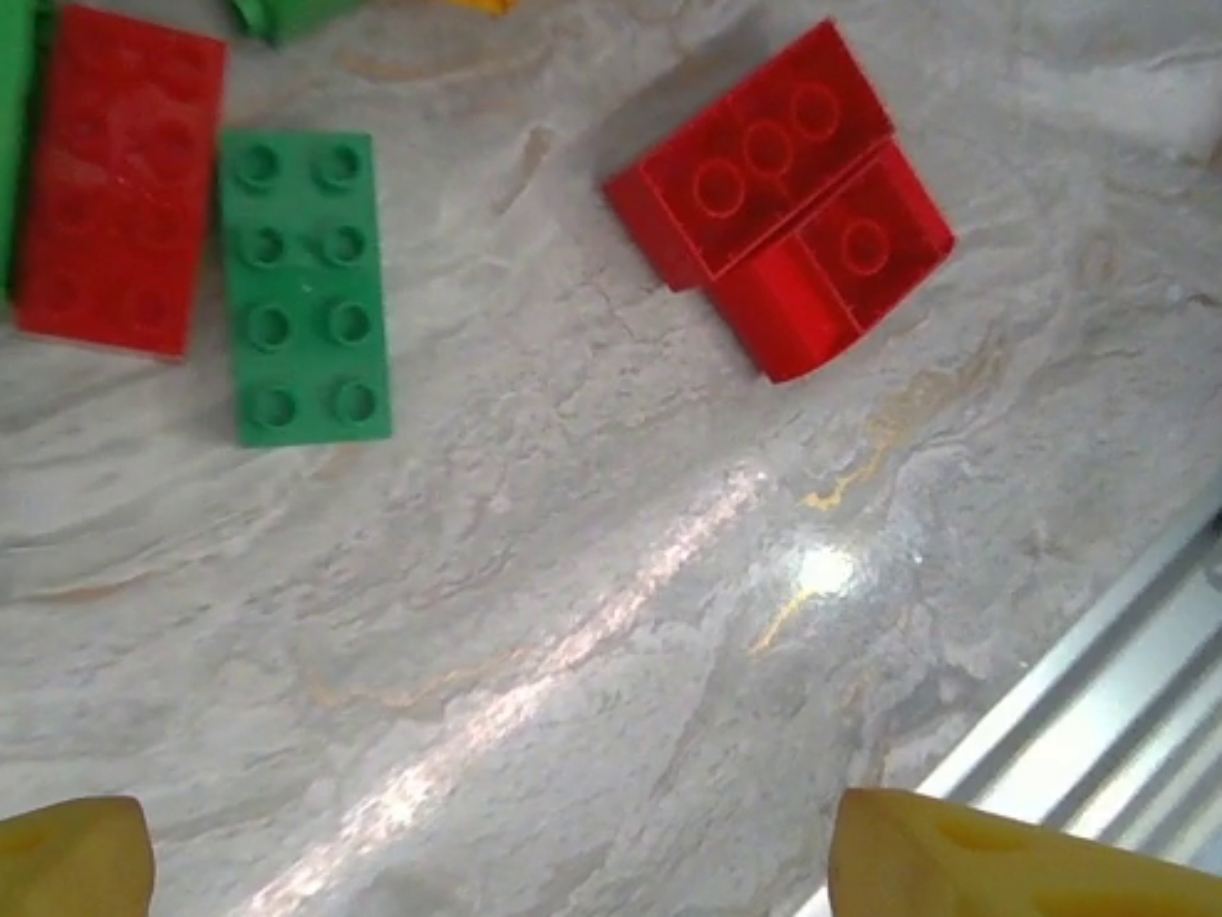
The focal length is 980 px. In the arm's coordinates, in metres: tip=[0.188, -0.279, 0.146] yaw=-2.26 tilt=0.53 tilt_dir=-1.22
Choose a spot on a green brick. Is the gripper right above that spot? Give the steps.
Green brick: pixel (308, 286)
Going straight down, the gripper lands at: (320, 641)
Offset right in the picture: about -0.004 m
Offset up in the picture: about 0.076 m
Picture right, in the arm's axes = (cos(yaw), sin(yaw)) = (cos(-2.26), sin(-2.26)) = (-0.636, -0.772)
Picture up, in the arm's axes = (-sin(yaw), cos(yaw)) = (0.772, -0.636)
Move = offset right * picture right + offset up * picture up = -0.004 * (-0.636, -0.772) + 0.076 * (0.772, -0.636) = (0.061, -0.045) m
Goal = tip + move = (0.188, -0.279) + (0.061, -0.045) = (0.249, -0.324) m
Length of the move = sqrt(0.061^2 + (-0.045)^2) = 0.076 m
Lined up (within 0.02 m)? 0.076 >= 0.02, so no
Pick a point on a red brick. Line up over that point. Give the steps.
Red brick: pixel (120, 182)
Going straight down, the gripper lands at: (320, 641)
Offset right in the picture: about -0.041 m
Offset up in the picture: about 0.093 m
Picture right, in the arm's axes = (cos(yaw), sin(yaw)) = (cos(-2.26), sin(-2.26)) = (-0.636, -0.772)
Picture up, in the arm's axes = (-sin(yaw), cos(yaw)) = (0.772, -0.636)
Move = offset right * picture right + offset up * picture up = -0.041 * (-0.636, -0.772) + 0.093 * (0.772, -0.636) = (0.098, -0.027) m
Goal = tip + move = (0.188, -0.279) + (0.098, -0.027) = (0.286, -0.306) m
Length of the move = sqrt(0.098^2 + (-0.027)^2) = 0.102 m
Lined up to begin with (within 0.02 m)? 0.102 >= 0.02, so no
